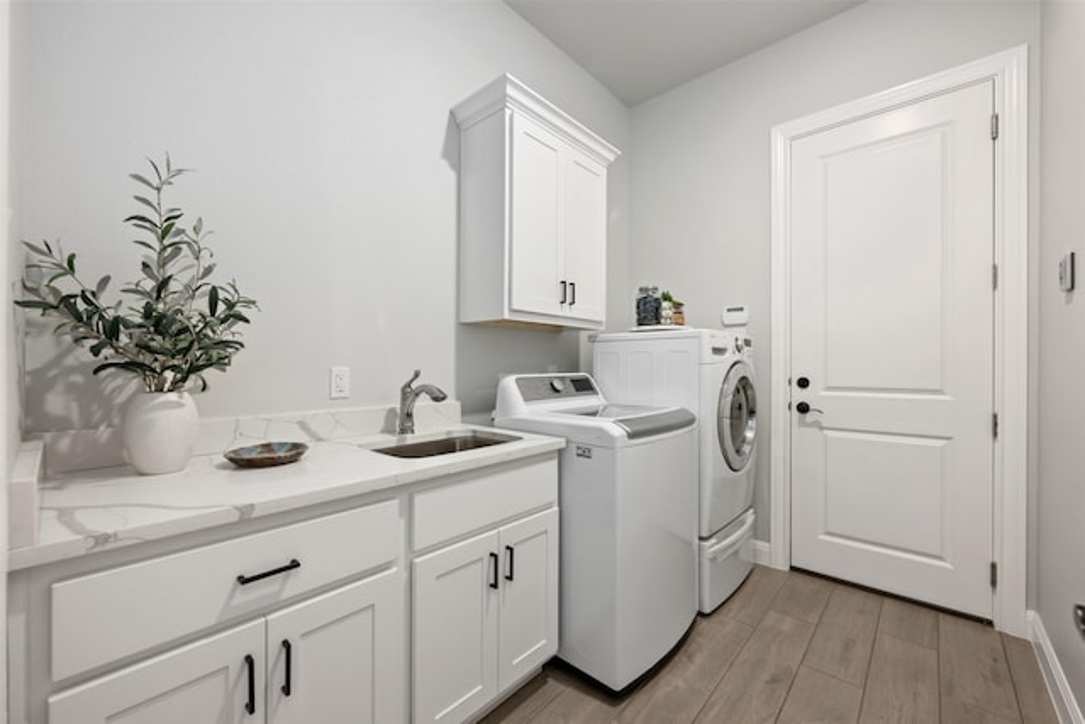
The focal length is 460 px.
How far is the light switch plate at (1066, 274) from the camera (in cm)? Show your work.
Endpoints: (1067, 252), (1067, 293)
True size ≈ 12.7 cm
Size in the image = 293 − 252 = 41 px
Distance from the camera = focal length × true size / size in the image = 460 × 12.7 / 41 = 142.5 cm
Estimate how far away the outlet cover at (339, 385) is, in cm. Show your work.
Endpoints: (339, 365), (339, 399)
True size ≈ 12.0 cm
Size in the image = 399 − 365 = 34 px
Distance from the camera = focal length × true size / size in the image = 460 × 12.0 / 34 = 162.4 cm
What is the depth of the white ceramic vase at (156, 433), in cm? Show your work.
Endpoints: (161, 392), (161, 474)
True size ≈ 18.9 cm
Size in the image = 474 − 392 = 82 px
Distance from the camera = focal length × true size / size in the image = 460 × 18.9 / 82 = 106.0 cm
